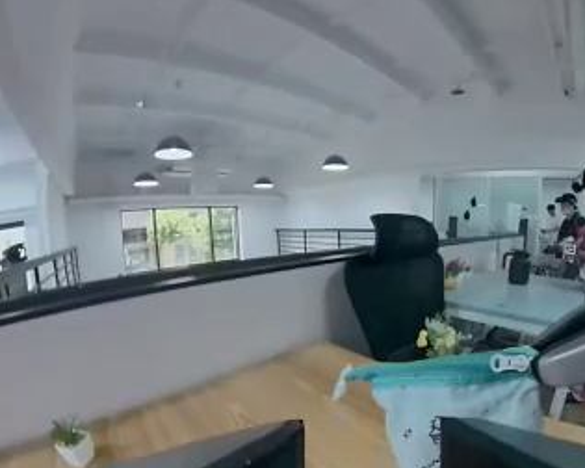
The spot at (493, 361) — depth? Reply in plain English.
The camera is separated from the spot at (493, 361) by 13.7 centimeters.
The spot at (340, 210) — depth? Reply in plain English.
The camera is separated from the spot at (340, 210) by 689.0 centimeters.
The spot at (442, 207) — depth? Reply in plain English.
The camera is separated from the spot at (442, 207) by 537.6 centimeters.
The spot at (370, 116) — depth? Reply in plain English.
The camera is separated from the spot at (370, 116) by 604.2 centimeters.
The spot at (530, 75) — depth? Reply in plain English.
The camera is separated from the spot at (530, 75) by 325.3 centimeters.
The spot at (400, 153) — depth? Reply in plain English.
The camera is separated from the spot at (400, 153) by 572.4 centimeters.
